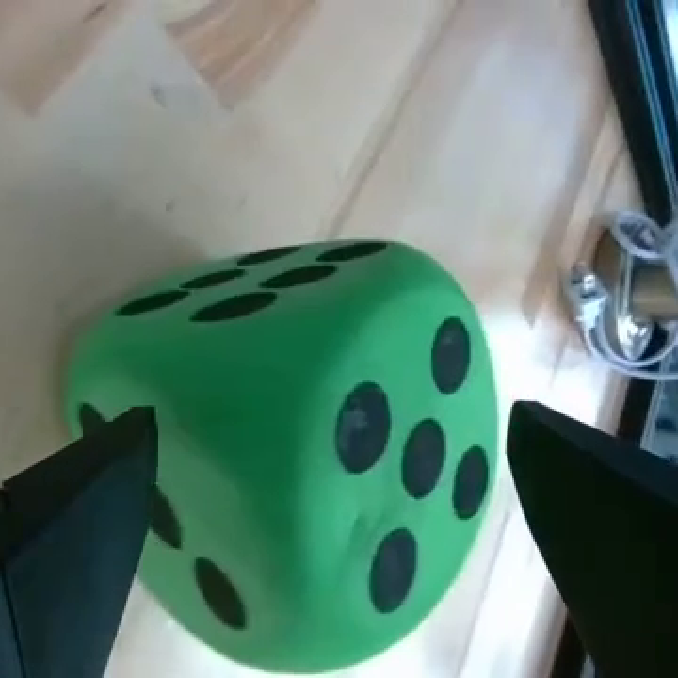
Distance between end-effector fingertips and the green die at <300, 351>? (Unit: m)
0.02 metres.

